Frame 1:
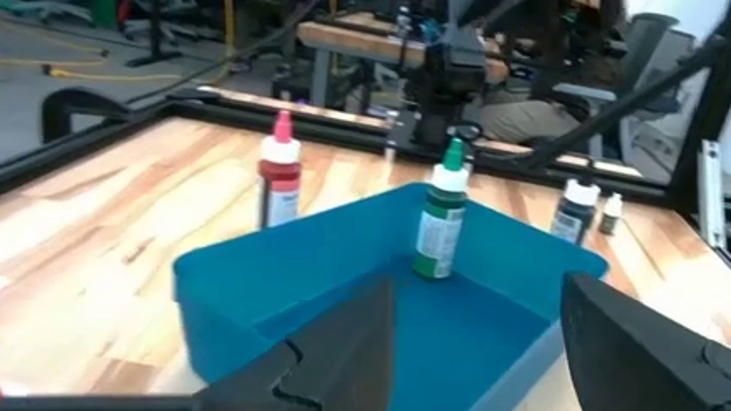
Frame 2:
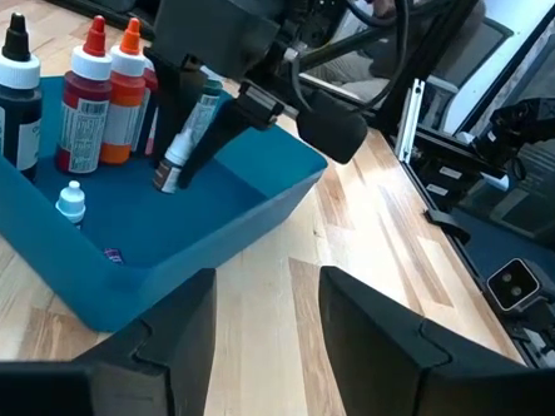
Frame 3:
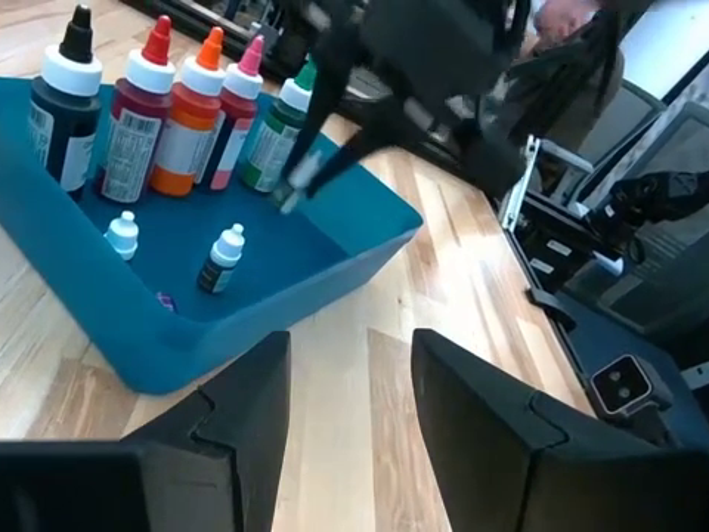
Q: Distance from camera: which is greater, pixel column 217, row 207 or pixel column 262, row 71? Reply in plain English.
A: Comparing how far pixel column 217, row 207 and pixel column 262, row 71 are from the camera, the farther is pixel column 262, row 71.
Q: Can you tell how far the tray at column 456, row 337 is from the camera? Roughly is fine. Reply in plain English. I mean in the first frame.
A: The camera's distance to the tray at column 456, row 337 comes out to 39 cm.
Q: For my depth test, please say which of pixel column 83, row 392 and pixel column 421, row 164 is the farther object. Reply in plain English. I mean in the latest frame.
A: In terms of distance to the camera, between pixel column 83, row 392 and pixel column 421, row 164 the larger belongs to pixel column 421, row 164.
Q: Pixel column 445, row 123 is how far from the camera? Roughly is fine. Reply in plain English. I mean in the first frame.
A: Pixel column 445, row 123 appears at a camera distance of 73 cm.
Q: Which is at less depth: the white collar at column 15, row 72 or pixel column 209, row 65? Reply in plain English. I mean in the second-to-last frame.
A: Of the two, the white collar at column 15, row 72 and pixel column 209, row 65, the one nearest the camera is pixel column 209, row 65.
